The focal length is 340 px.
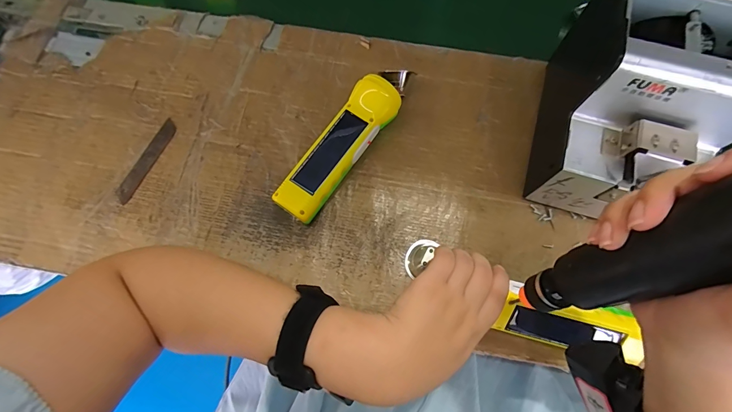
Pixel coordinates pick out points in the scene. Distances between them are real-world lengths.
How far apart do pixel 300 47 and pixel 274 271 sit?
27.0 cm

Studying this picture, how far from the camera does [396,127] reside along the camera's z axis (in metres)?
0.387

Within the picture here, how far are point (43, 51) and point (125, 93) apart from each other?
0.129 metres

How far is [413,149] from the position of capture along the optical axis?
38.0cm

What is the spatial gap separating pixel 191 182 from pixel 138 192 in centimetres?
5.5

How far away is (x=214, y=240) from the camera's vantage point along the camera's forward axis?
349 millimetres

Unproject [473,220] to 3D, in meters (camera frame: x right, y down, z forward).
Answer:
(0.111, 0.015, 0.355)

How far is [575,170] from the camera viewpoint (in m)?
0.289

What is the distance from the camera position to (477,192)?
365 millimetres

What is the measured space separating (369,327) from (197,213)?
231 millimetres

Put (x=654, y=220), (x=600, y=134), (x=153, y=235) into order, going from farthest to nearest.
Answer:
(x=153, y=235), (x=600, y=134), (x=654, y=220)

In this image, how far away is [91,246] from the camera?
0.347m

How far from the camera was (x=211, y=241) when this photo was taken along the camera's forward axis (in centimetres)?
34.9

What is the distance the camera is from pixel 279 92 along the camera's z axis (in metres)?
0.403

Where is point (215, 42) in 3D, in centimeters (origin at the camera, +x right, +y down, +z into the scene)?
(-18.4, -20.0, 42.2)

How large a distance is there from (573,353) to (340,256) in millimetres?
208

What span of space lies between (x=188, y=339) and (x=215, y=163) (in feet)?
0.626

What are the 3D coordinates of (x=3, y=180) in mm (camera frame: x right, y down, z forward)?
(-386, -27, 367)

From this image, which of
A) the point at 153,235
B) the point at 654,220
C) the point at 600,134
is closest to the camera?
the point at 654,220

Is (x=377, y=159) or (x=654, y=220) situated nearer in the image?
(x=654, y=220)

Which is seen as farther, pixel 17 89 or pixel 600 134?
pixel 17 89

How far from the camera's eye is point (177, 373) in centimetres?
40.2
